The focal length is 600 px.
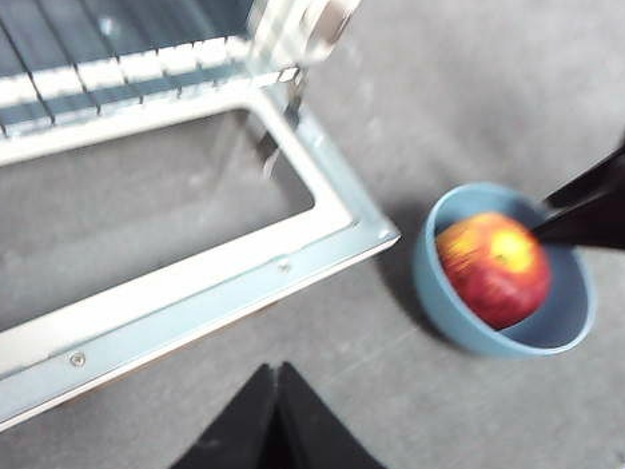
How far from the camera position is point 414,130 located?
0.528 meters

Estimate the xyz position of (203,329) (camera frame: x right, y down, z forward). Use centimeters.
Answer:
(-5.6, 4.9, 30.8)

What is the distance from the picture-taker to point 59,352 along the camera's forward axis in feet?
0.899

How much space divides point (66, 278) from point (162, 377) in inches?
3.07

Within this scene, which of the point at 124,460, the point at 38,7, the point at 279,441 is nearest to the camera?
the point at 279,441

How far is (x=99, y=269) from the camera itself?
1.133 ft

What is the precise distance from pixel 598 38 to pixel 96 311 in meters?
0.698

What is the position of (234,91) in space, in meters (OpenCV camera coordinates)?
(-0.054, -0.098, 0.413)

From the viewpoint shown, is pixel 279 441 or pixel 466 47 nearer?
pixel 279 441

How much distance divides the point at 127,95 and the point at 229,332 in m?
0.158

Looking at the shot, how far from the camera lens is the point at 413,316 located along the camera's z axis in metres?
0.423

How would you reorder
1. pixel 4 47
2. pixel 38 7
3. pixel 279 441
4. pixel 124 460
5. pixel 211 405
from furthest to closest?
pixel 38 7 → pixel 4 47 → pixel 211 405 → pixel 124 460 → pixel 279 441

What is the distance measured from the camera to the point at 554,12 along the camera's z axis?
29.26 inches

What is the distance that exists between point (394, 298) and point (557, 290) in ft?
0.370

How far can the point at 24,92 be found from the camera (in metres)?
0.328

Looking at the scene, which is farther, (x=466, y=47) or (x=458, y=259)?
(x=466, y=47)

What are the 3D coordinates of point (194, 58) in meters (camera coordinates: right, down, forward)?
(-0.077, -0.115, 0.390)

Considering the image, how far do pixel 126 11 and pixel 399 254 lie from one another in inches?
10.33

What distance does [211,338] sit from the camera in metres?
0.353

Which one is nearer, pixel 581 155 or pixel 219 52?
pixel 219 52

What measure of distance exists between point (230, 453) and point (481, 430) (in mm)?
345

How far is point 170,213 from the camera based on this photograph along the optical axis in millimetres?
385

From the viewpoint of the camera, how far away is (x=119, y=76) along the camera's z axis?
36.2cm
